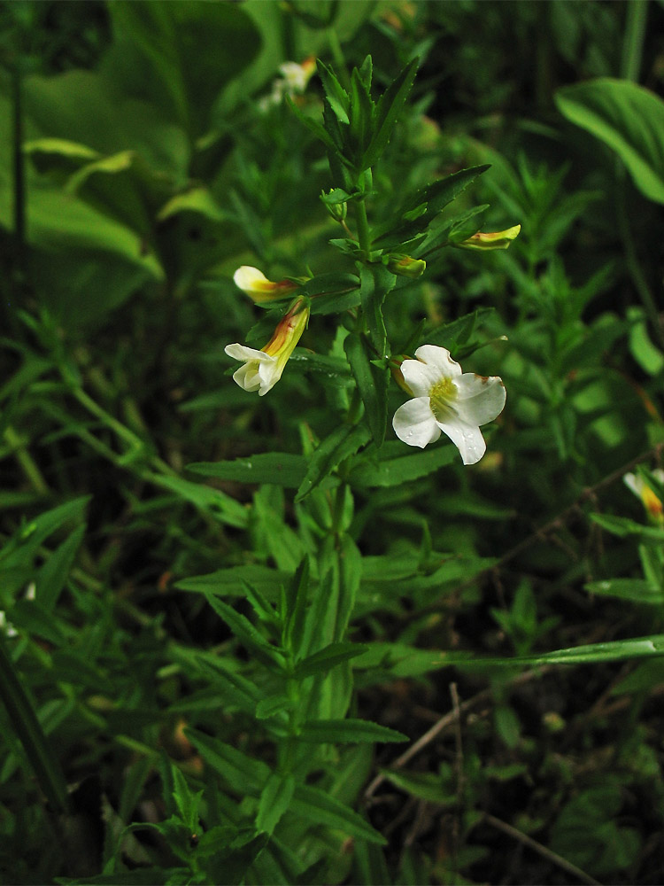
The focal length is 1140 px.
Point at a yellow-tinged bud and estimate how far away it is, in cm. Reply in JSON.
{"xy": [261, 284], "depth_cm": 21.3}
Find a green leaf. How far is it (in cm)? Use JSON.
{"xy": [257, 469], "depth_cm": 22.7}
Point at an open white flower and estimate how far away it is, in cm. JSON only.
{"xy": [447, 403], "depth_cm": 20.5}
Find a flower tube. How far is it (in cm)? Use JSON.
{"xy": [272, 353], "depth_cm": 20.0}
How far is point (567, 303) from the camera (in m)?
0.293
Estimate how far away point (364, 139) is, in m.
0.195
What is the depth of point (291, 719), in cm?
22.7
